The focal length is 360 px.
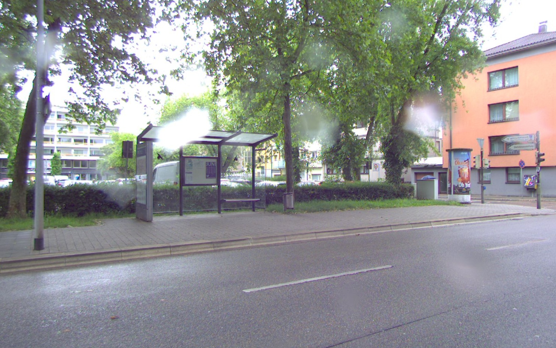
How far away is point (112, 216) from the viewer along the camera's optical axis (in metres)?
11.2

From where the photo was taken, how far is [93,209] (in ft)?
41.5

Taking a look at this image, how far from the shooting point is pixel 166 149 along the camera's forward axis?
57.2 m

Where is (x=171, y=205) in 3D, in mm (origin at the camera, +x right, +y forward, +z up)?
(-4324, 14461, -1223)

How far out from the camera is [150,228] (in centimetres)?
909

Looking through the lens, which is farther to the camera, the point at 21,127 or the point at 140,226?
the point at 21,127

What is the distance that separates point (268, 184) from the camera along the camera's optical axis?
674 inches

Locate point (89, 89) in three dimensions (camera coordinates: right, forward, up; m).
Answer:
(-7.51, 13.90, 3.21)

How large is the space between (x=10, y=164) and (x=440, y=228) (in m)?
12.9

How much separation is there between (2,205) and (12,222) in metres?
2.14

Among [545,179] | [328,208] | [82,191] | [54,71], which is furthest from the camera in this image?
[545,179]

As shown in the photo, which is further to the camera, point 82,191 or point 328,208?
point 328,208

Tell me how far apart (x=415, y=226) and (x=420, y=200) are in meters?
7.03

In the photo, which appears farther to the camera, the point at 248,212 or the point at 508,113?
the point at 508,113

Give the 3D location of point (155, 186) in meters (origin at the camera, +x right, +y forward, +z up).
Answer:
(-4.84, 14.05, -0.46)

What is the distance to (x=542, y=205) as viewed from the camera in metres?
20.0

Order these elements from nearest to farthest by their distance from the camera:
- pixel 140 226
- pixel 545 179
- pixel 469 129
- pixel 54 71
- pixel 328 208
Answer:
pixel 140 226, pixel 328 208, pixel 54 71, pixel 545 179, pixel 469 129

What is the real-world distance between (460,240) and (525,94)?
95.1 feet

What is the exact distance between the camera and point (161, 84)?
13665mm

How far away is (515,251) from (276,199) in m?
10.9

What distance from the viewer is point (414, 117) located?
835 inches

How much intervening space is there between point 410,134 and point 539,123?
1691cm

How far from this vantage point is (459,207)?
16.4m
